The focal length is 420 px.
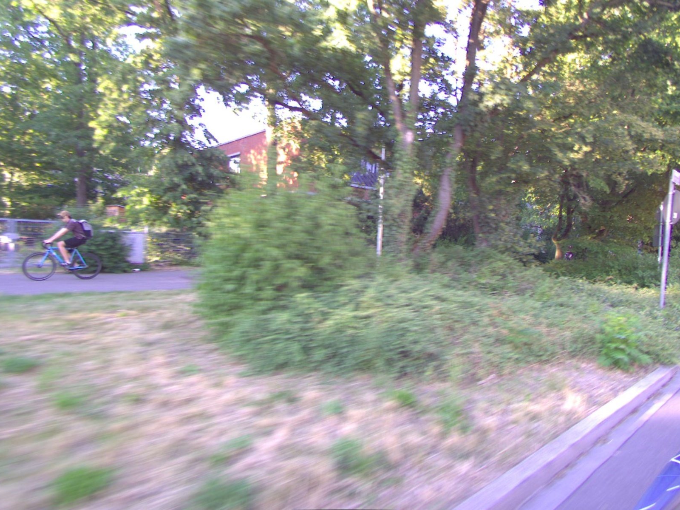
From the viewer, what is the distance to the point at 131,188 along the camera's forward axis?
16981 mm

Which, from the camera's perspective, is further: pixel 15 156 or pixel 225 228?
pixel 15 156

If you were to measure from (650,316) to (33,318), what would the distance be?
911 centimetres

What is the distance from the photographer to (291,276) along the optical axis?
505 centimetres

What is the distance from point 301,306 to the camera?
4949mm

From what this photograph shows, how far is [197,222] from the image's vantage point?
6.02 meters

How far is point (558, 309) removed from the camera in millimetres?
6355

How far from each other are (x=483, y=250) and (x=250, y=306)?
6.73 meters

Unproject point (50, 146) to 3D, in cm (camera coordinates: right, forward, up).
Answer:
(-1385, 2034, 498)

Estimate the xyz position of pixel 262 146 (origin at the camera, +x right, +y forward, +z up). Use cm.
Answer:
(-102, 553, 136)

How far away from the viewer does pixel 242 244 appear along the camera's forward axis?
17.0ft

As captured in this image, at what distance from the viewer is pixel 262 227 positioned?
516 centimetres

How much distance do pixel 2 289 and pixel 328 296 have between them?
25.2ft

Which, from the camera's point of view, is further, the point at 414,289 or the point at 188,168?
the point at 188,168

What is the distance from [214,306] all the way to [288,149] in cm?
221

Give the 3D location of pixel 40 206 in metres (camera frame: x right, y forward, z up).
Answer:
(-17.80, 25.32, 2.79)

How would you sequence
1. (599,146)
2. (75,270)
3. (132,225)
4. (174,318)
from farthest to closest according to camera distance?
1. (132,225)
2. (75,270)
3. (599,146)
4. (174,318)

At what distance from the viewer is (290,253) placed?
207 inches

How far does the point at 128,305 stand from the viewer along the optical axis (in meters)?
7.15

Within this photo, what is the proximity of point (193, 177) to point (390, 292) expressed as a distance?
14.2 meters

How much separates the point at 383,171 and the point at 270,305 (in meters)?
5.15

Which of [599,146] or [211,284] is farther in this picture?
[599,146]

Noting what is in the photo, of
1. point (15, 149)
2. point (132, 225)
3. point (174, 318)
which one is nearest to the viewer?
point (174, 318)
